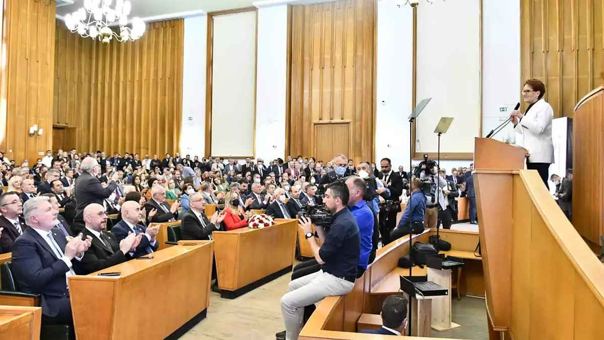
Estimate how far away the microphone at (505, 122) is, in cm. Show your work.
Opposite edges: (520, 103), (487, 137)
Physical span across the line of sight: about 32.5 cm
Span in the image = sqrt((520 - 487)^2 + (137 - 103)^2) = 47 px
Focal length: about 450 px
Depth = focal length * physical span / span in the image = 450 * 32.5 / 47 = 311.2 cm
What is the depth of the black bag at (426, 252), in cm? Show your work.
Opposite edges: (411, 253), (437, 253)
Physical span across the line of sight: about 27.1 cm
Span in the image = 437 - 411 = 26 px
Depth = focal length * physical span / span in the image = 450 * 27.1 / 26 = 469.0 cm
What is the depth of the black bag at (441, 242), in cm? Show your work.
Opposite edges: (429, 236), (449, 250)
Physical span across the line of sight: about 29.2 cm
Span in the image = sqrt((449 - 429)^2 + (250 - 236)^2) = 24 px
Depth = focal length * physical span / span in the image = 450 * 29.2 / 24 = 547.5 cm
